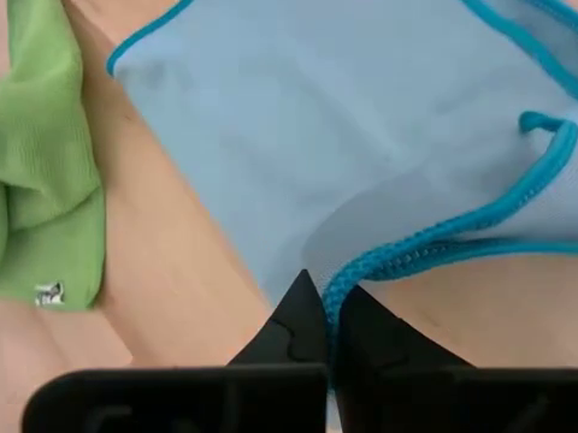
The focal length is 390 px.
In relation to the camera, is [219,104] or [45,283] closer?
[219,104]

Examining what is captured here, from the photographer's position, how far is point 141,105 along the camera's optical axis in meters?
0.277

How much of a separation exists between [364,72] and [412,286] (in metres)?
0.120

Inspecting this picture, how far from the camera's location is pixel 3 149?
24.1cm

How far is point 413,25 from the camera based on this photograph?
0.212m

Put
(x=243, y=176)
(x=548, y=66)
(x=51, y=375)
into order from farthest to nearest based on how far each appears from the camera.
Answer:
1. (x=51, y=375)
2. (x=243, y=176)
3. (x=548, y=66)

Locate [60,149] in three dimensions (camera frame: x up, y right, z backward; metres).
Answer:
(0.044, -0.150, -0.257)

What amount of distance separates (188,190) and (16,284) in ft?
0.528

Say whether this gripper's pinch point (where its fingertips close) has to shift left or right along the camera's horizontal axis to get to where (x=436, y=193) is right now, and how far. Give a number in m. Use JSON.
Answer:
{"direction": "right", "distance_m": 0.064}

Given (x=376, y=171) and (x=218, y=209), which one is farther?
(x=218, y=209)

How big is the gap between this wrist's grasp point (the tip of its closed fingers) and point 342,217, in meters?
0.110

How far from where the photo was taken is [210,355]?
0.233 meters

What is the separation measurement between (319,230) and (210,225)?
71 mm

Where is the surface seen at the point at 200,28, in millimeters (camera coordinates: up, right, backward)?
(128, -60, -265)

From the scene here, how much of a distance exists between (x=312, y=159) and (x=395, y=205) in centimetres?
5.4

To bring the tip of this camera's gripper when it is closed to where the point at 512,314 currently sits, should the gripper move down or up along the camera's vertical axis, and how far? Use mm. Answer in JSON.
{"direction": "down", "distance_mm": 26}

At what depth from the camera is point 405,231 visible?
0.202m

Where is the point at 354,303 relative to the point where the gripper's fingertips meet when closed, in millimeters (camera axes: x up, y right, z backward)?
(1, 3, 26)

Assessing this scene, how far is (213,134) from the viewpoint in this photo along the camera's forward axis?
25.2cm

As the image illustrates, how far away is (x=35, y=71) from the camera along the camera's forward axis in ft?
0.911

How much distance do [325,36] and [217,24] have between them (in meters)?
0.079

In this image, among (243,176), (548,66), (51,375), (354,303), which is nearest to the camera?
(354,303)

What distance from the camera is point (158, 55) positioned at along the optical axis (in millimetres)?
276

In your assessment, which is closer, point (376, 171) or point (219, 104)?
point (376, 171)

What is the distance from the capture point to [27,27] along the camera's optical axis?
0.994 ft

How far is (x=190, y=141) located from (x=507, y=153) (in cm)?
18.5

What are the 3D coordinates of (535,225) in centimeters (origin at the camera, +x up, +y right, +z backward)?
(-0.4, 10.7, -16.7)
